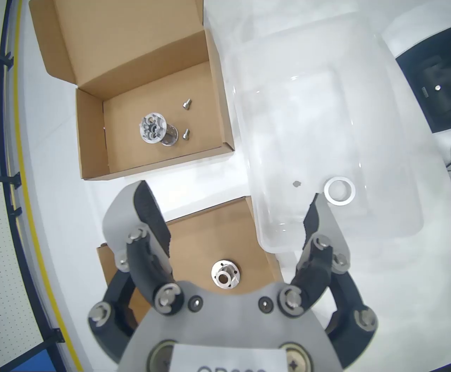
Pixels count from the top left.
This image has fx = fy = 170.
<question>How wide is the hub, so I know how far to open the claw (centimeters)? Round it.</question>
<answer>5 cm</answer>
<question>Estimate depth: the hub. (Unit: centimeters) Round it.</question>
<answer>31 cm</answer>
